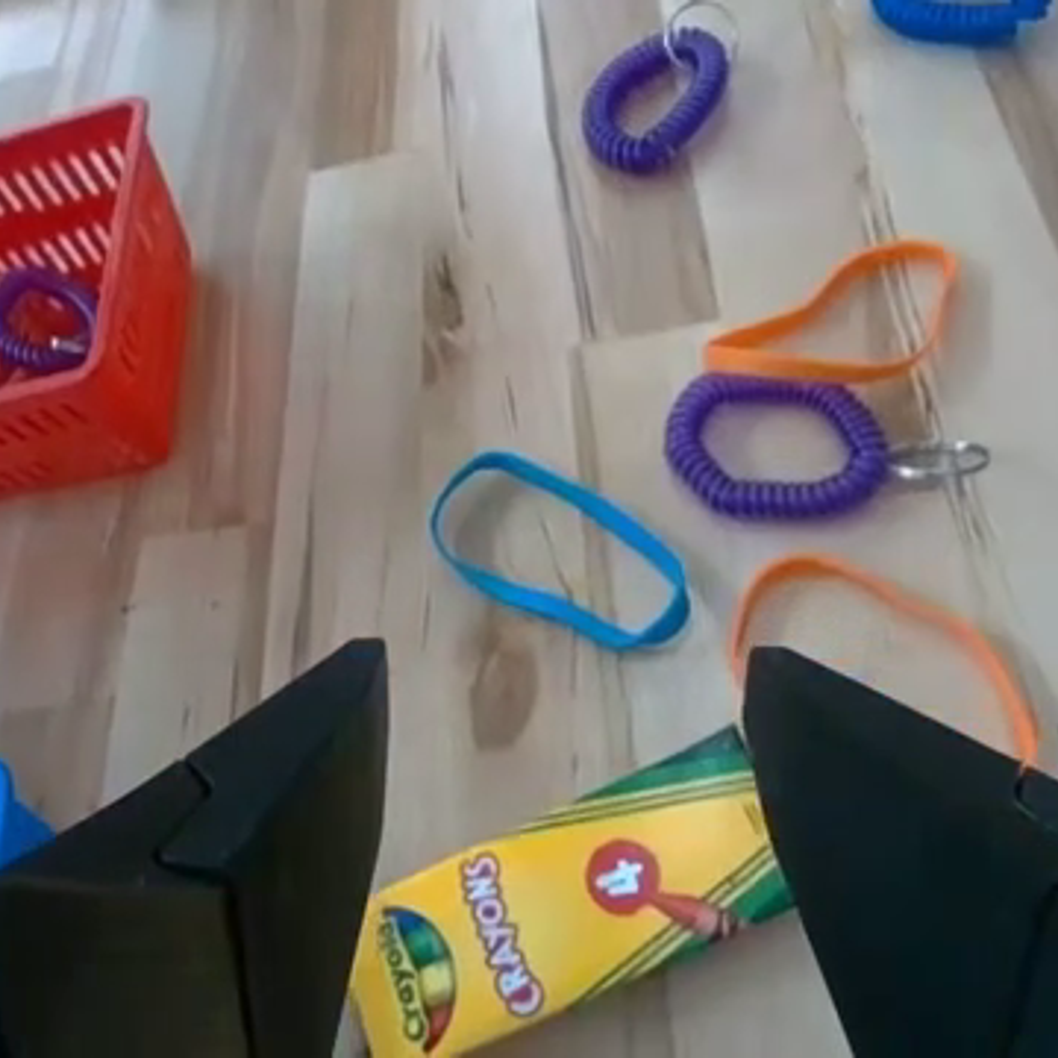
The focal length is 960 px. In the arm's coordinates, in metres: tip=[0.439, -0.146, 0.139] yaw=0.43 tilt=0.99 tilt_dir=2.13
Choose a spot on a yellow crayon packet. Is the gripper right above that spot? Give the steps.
Yellow crayon packet: at (577, 912)
Going straight down, the gripper lands at: (636, 925)
Offset right in the image ≈ -0.011 m
Offset up in the image ≈ 0.003 m
Image right, in the arm's axes = (cos(yaw), sin(yaw)) = (cos(0.43), sin(0.43)) = (0.909, 0.417)
Image up, in the arm's axes = (-sin(yaw), cos(yaw)) = (-0.417, 0.909)
Move = offset right × image right + offset up × image up = -0.011 × (0.909, 0.417) + 0.003 × (-0.417, 0.909) = (-0.011, -0.002) m
Goal = tip + move = (0.439, -0.146) + (-0.011, -0.002) = (0.428, -0.148) m
Distance to move = √((-0.011)² + (-0.002)²) = 0.011 m
Lined up (within 0.02 m)? 0.011 < 0.02, so yes
